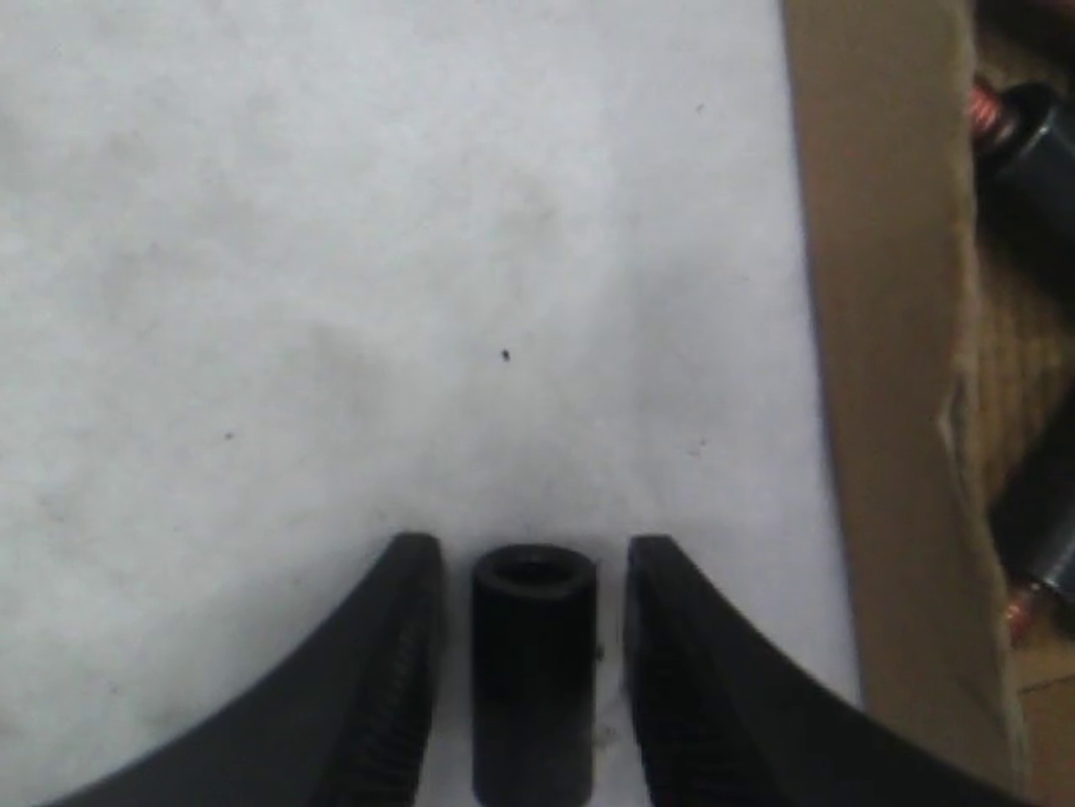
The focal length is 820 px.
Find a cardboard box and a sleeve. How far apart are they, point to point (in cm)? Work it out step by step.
Cardboard box: pixel (874, 372), depth ≈ 11.0 cm
Sleeve: pixel (534, 675), depth ≈ 11.0 cm
Offset across the image ≈ 6.0 cm
Depth offset = 11.0 - 11.0 = 0.0 cm
Total distance = sqrt(offset across the image^2 + depth offset^2) = sqrt(6.0^2 + 0.0^2) = 6.0 cm
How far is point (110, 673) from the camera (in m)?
0.11
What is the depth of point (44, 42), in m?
0.10
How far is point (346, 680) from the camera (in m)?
0.08
